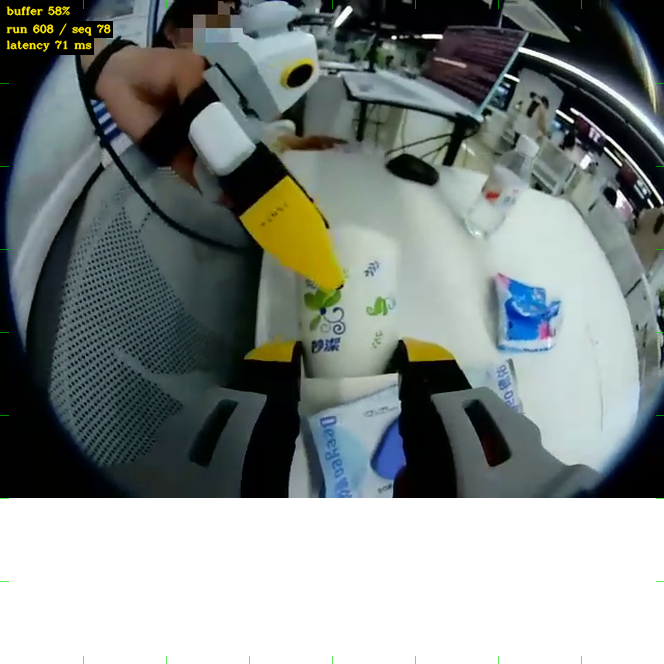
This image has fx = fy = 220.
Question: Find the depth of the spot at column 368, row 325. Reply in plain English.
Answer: Looking through the camera, the spot at column 368, row 325 is about 9.8 cm away.

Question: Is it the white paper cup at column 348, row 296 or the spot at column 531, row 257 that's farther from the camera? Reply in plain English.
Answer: Seen from the camera, of the white paper cup at column 348, row 296 and the spot at column 531, row 257 the further one is the spot at column 531, row 257.

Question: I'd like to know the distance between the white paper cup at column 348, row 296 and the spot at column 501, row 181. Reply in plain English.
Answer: A string stretched from the white paper cup at column 348, row 296 to the spot at column 501, row 181 would measure 26.7 cm.

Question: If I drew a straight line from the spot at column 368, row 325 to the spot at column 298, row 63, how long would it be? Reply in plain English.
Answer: The 3D distance between the spot at column 368, row 325 and the spot at column 298, row 63 comes to 15.9 cm.

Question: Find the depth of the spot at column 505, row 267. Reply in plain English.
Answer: The z-distance from the camera to the spot at column 505, row 267 is 26.9 cm.

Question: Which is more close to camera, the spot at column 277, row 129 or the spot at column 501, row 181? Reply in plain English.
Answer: In the comparison between the spot at column 277, row 129 and the spot at column 501, row 181, the closer to the camera is the spot at column 501, row 181.

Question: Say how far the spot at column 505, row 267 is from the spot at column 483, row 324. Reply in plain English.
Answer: Going straight from the spot at column 505, row 267 to the spot at column 483, row 324 covers 12.1 cm.

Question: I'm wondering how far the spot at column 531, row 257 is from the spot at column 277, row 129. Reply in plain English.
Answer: The direct distance between the spot at column 277, row 129 and the spot at column 531, row 257 works out to 86.2 cm.

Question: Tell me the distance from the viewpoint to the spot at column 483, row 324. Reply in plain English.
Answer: Looking through the camera, the spot at column 483, row 324 is about 20.6 cm away.

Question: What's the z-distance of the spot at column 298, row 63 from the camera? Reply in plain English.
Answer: In this image, the depth of the spot at column 298, row 63 is roughly 10.4 cm.

